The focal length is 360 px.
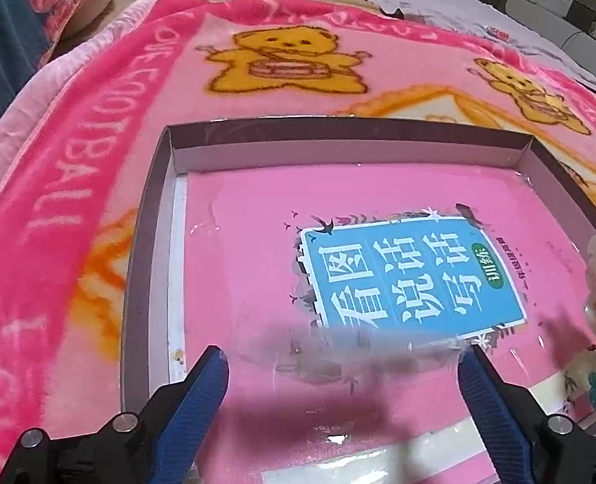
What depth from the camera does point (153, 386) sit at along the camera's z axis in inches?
5.07

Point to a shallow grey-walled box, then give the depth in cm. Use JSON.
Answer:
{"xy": [151, 264], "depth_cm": 16.1}

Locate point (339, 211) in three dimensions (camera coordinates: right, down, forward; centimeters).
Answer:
(2.6, -1.9, 22.1)

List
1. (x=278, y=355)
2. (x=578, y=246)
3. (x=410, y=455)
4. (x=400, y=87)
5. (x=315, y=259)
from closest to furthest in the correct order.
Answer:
1. (x=410, y=455)
2. (x=278, y=355)
3. (x=315, y=259)
4. (x=578, y=246)
5. (x=400, y=87)

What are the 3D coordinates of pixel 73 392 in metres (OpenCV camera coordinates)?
(-0.109, 0.068, 0.135)

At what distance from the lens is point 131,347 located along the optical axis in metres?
0.121

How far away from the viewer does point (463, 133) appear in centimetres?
25.3

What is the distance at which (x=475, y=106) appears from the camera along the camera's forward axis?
14.17 inches

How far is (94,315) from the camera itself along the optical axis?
0.162 metres

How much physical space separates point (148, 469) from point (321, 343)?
0.109 metres

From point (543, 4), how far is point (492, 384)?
2472 millimetres

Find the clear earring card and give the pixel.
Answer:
(359, 348)

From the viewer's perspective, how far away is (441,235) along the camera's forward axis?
21.2 centimetres

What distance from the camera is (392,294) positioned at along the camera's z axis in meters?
0.181

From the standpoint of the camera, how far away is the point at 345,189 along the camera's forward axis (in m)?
0.234

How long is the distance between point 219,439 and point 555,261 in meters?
0.245

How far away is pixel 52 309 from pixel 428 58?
518 mm

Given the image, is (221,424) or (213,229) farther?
(213,229)
